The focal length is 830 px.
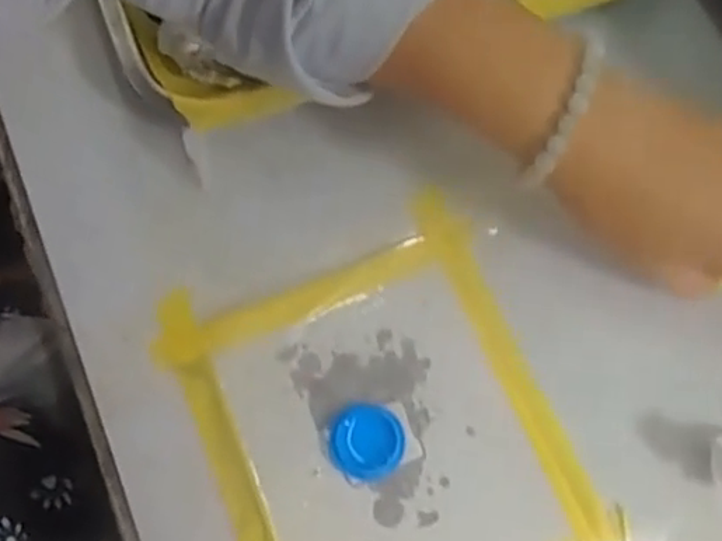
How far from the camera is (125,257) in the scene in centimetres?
35.8

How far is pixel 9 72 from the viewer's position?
39.0cm

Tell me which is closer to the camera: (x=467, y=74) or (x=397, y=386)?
(x=467, y=74)

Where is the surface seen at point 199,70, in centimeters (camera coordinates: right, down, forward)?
(-7.4, -9.1, 37.5)

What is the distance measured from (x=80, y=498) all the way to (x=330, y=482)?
158 mm

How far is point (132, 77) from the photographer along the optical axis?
38.0 centimetres

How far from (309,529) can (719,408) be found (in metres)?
0.173

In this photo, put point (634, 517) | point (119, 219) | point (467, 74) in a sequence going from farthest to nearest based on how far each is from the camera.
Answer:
point (119, 219), point (634, 517), point (467, 74)

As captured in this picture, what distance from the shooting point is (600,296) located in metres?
0.356

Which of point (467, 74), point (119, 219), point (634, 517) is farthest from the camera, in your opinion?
point (119, 219)

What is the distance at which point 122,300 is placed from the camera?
351 millimetres

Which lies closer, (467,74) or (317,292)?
(467,74)

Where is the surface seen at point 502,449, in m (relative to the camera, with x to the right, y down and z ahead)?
(0.057, 0.072, 0.333)

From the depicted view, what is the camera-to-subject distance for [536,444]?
33.5 centimetres

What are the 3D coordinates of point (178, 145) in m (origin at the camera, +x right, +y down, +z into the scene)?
(-0.084, -0.058, 0.376)

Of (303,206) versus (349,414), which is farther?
(303,206)

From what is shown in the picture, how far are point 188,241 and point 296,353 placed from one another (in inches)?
2.81

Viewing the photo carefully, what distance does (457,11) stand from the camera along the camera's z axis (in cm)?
28.3

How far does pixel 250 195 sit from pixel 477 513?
165 millimetres

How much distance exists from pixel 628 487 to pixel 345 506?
0.113m

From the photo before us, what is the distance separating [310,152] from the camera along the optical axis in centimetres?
36.9

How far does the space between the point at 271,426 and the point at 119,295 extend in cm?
8.7

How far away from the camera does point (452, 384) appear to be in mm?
340
